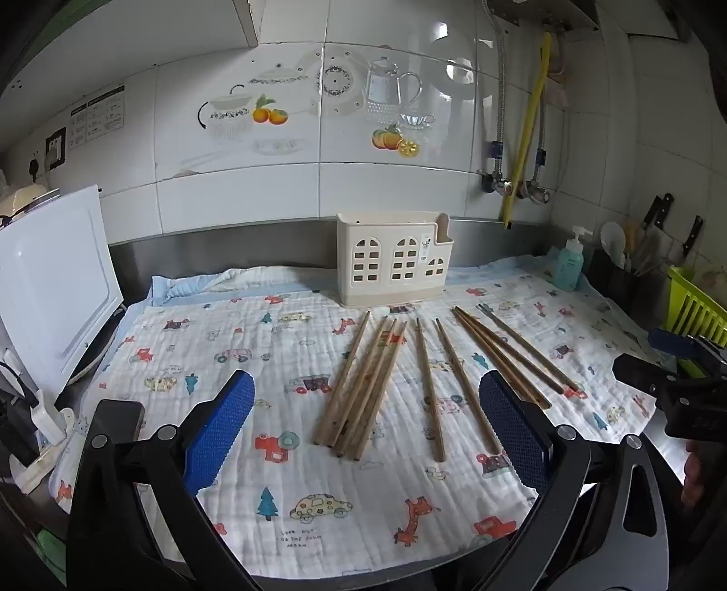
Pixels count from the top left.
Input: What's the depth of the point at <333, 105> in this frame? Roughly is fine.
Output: 43 centimetres
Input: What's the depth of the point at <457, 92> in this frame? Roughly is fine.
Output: 46 centimetres
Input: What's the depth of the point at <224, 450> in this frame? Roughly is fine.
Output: 8 centimetres
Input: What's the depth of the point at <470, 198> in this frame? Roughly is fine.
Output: 59 centimetres
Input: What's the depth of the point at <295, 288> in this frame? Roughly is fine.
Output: 50 centimetres
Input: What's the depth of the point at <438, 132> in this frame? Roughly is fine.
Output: 50 centimetres
